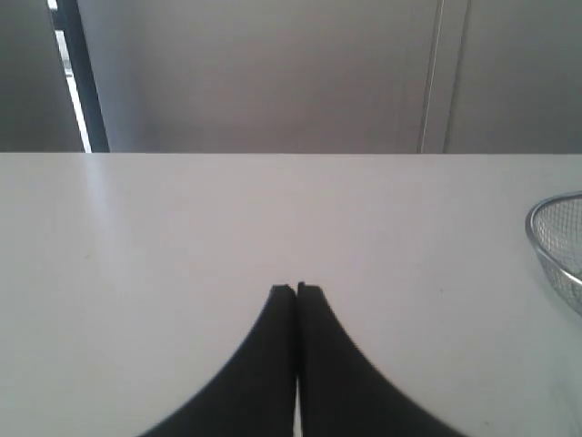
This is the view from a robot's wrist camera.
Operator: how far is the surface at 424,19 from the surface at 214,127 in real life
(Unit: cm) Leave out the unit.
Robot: 45.1
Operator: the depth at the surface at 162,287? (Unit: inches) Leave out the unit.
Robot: 16.7
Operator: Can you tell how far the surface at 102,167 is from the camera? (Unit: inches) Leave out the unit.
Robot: 28.0
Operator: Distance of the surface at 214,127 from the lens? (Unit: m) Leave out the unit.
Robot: 0.924
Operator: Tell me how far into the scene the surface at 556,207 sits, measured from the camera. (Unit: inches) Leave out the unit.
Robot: 17.5
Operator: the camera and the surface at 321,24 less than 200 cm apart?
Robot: yes
